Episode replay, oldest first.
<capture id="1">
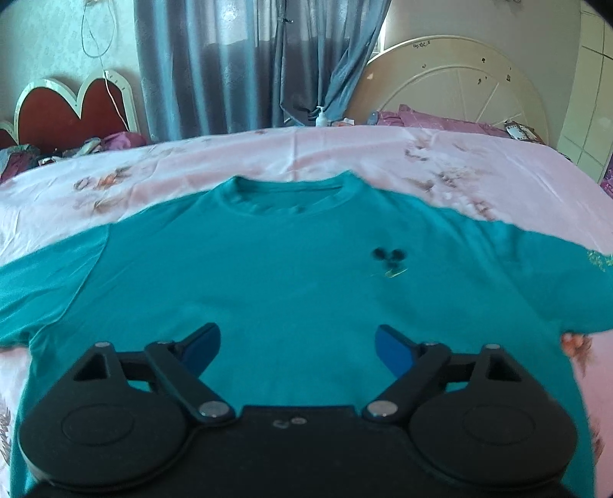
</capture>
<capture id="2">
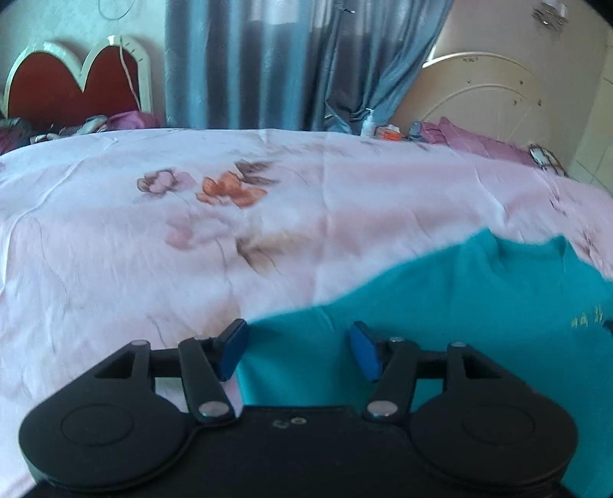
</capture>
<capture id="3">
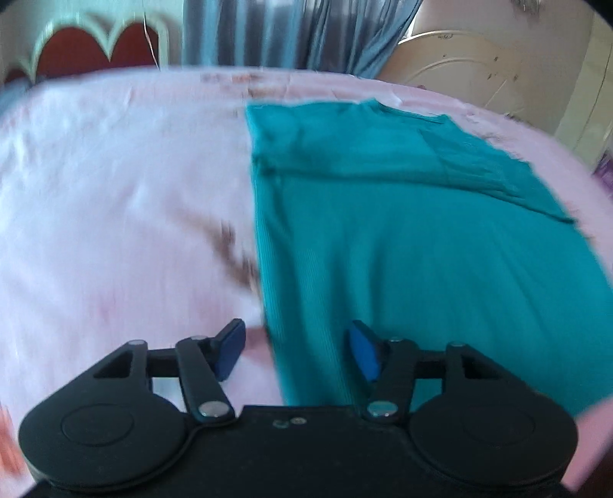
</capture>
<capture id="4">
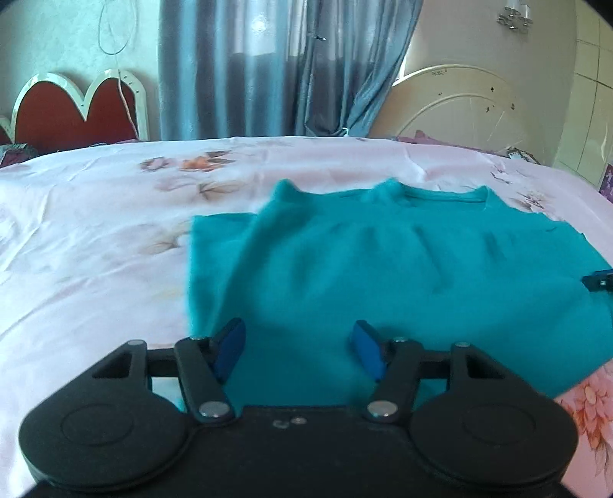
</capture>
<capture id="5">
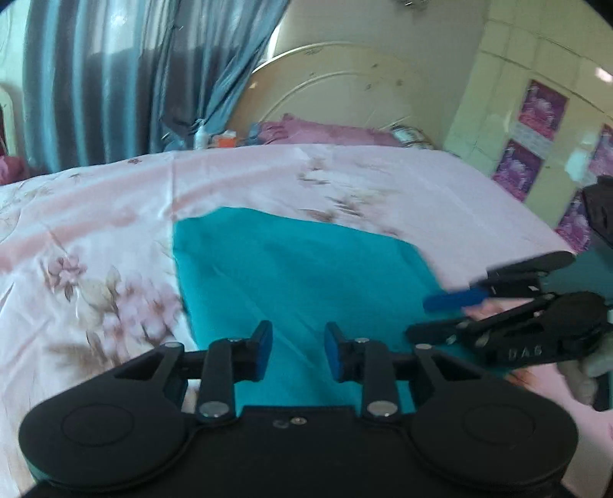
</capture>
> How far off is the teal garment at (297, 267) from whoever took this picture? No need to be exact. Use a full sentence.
The distance between the lens and the teal garment at (297, 267) is 0.27 m.
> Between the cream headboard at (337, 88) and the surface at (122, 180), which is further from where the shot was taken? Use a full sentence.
Ranking the surface at (122, 180) and the cream headboard at (337, 88) by depth, the farther comes out as the cream headboard at (337, 88).
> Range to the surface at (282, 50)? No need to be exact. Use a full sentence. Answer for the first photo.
The image puts the surface at (282, 50) at a depth of 1.16 m.
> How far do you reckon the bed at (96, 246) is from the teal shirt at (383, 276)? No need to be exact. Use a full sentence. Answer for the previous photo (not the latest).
The bed at (96, 246) and the teal shirt at (383, 276) are 0.24 m apart.
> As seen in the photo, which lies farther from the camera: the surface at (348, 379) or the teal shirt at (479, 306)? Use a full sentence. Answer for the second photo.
Comparing the teal shirt at (479, 306) and the surface at (348, 379), the more distant object is the teal shirt at (479, 306).
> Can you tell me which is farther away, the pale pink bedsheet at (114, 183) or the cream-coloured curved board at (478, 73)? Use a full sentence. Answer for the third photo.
Between the pale pink bedsheet at (114, 183) and the cream-coloured curved board at (478, 73), the object deeper in the scene is the cream-coloured curved board.
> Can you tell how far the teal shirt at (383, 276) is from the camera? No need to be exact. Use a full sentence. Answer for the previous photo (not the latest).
Along the camera's viewing axis, the teal shirt at (383, 276) is 0.20 m out.
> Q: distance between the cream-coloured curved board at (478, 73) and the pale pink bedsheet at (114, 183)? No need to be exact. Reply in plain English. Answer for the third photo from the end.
Straight-line distance, the cream-coloured curved board at (478, 73) to the pale pink bedsheet at (114, 183): 2.22 m.
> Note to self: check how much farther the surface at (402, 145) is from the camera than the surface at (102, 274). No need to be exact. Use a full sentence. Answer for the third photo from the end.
Taking the surface at (102, 274) as the reference, the surface at (402, 145) is farther away by 0.17 m.
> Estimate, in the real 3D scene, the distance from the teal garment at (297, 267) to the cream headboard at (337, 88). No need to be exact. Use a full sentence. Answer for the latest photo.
The real-world distance between the teal garment at (297, 267) and the cream headboard at (337, 88) is approximately 1.66 m.
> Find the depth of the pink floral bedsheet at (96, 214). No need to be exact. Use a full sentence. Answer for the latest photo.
The range from the camera to the pink floral bedsheet at (96, 214) is 0.28 m.
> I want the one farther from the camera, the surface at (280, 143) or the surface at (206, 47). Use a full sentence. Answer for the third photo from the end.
From the camera's viewpoint, the farther of the surface at (280, 143) and the surface at (206, 47) is the surface at (206, 47).
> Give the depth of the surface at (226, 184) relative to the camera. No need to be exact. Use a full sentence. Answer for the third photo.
The distance between the lens and the surface at (226, 184) is 0.24 m.
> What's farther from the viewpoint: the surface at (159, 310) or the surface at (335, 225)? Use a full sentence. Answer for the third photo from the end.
For the surface at (159, 310) versus the surface at (335, 225), the deeper object is the surface at (335, 225).
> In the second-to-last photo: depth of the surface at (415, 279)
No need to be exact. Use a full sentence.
The camera sees the surface at (415, 279) at a depth of 0.19 m.
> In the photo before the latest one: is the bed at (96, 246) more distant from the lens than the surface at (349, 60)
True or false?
False.
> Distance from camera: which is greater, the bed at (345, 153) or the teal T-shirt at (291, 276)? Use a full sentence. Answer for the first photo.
Between the teal T-shirt at (291, 276) and the bed at (345, 153), the one that lies farther from the camera is the bed.
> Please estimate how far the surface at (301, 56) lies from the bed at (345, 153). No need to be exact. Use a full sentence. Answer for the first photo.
The vector from the surface at (301, 56) to the bed at (345, 153) has a length of 1.17 m.
